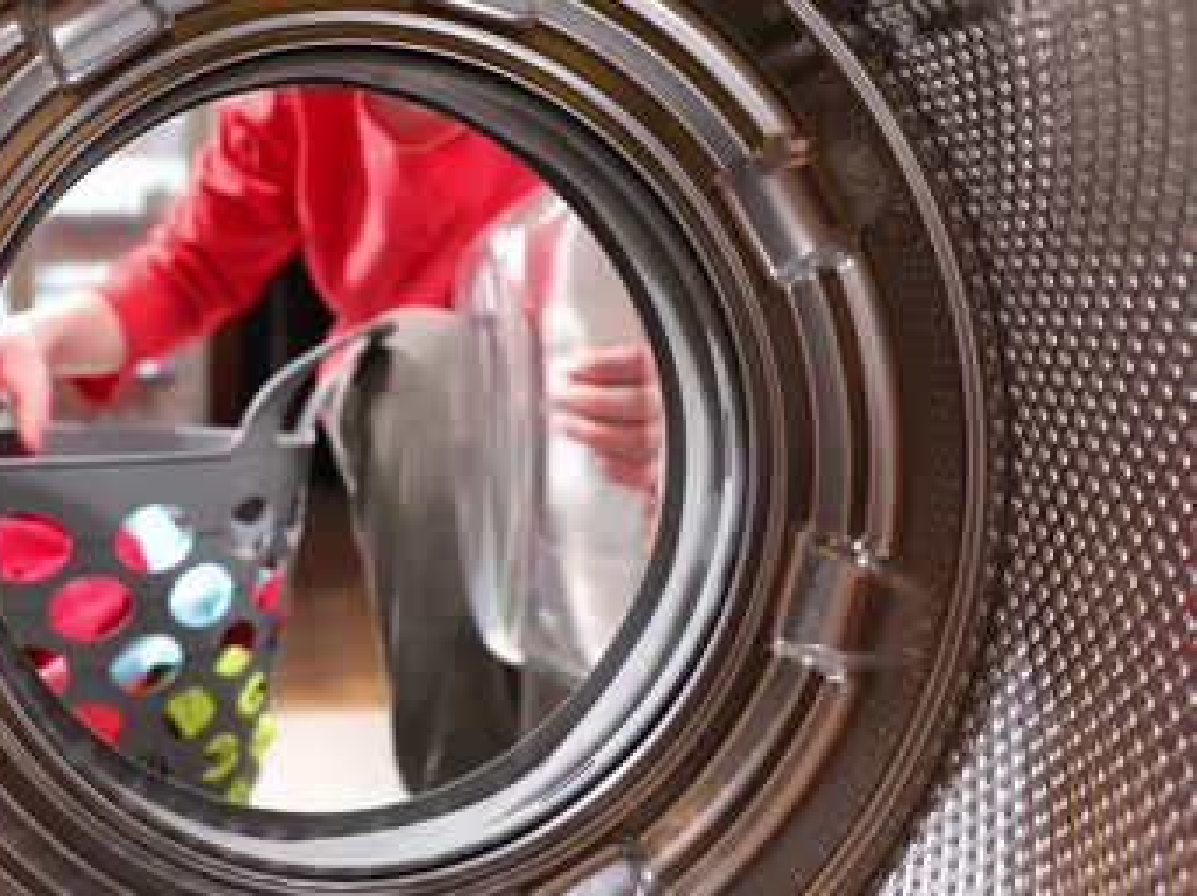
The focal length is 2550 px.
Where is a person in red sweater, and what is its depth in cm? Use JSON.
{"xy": [386, 411], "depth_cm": 257.9}
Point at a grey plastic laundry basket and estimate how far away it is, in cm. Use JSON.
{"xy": [162, 572], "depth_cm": 220.7}
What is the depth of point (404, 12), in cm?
178.2
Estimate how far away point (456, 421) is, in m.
2.58
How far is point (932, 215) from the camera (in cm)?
171.2
